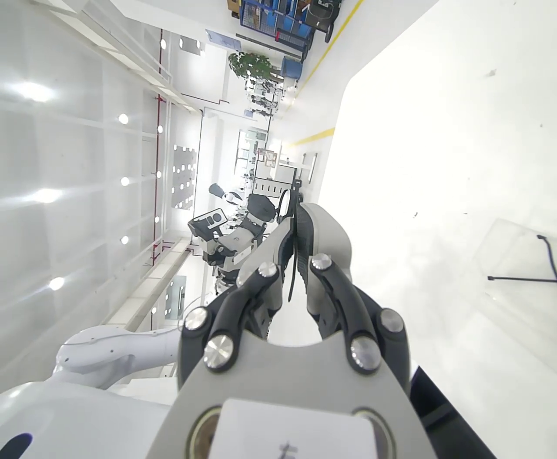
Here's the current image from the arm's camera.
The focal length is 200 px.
Let me check the distance from the point at x=309, y=396 to the point at x=257, y=179. Give it in meters. 3.86
I'm trying to tell which is farther from the camera, the point at x=452, y=399 or the point at x=309, y=396. point at x=452, y=399
Tell me the distance from the viewpoint to the point at x=266, y=124. Give it in meters. 6.52
